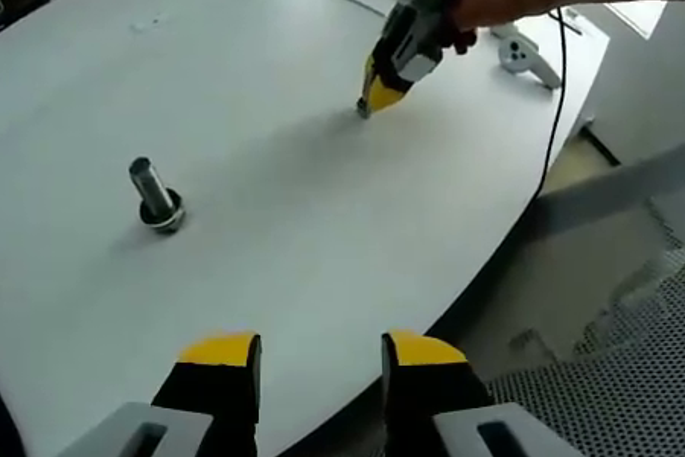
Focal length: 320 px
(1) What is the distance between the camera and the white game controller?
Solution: 0.434 m
